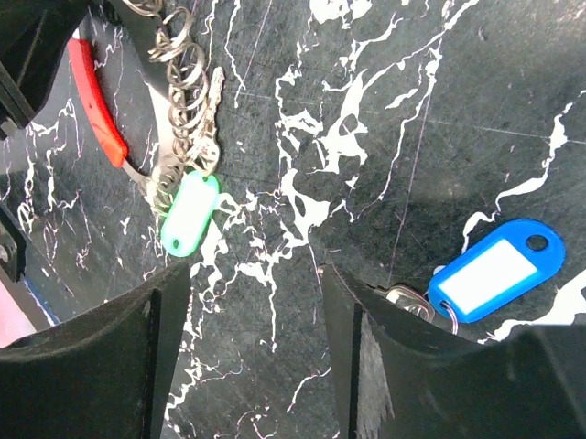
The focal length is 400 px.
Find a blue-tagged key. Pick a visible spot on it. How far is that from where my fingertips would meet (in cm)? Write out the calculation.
Where the fingertips would meet: pixel (253, 270), depth ≈ 14.9 cm
Blue-tagged key: pixel (515, 258), depth ≈ 13.0 cm
Forward = object depth - fingertip depth = 13.0 - 14.9 = -1.9 cm
Right of the fingertips ≈ 8.7 cm
Down from the fingertips ≈ -0.6 cm
Total distance = √(forward² + right² + down²) = √((-1.9)² + 8.7² + (-0.6)²) = 8.9 cm
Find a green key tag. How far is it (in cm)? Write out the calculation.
Location: (189, 217)
Edge pixels: (171, 206), (208, 222)
Apparent span = √((208 - 171)² + (222 - 206)²) = 40 px
Real span ≈ 2.3 cm
Distance = focal length · real span / apparent span = 400 · 2.3 / 40 = 23.0 cm
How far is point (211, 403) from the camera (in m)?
0.274
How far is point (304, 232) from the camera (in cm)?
18.3
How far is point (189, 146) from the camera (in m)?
0.210
